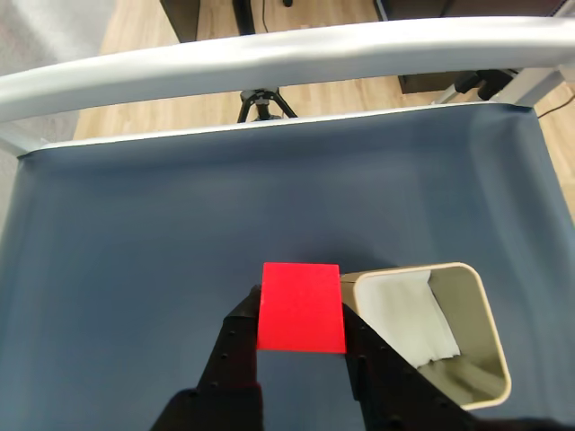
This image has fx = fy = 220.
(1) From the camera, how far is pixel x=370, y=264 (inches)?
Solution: about 8.3 inches
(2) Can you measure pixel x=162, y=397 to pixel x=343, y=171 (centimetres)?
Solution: about 27.0 centimetres
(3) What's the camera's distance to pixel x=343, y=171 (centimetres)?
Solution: about 23.6 centimetres
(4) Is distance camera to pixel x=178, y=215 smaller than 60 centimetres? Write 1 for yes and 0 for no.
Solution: 1
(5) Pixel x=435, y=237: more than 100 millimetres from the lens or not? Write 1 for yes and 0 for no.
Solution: 1
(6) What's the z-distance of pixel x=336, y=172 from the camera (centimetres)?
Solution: about 23.6 centimetres
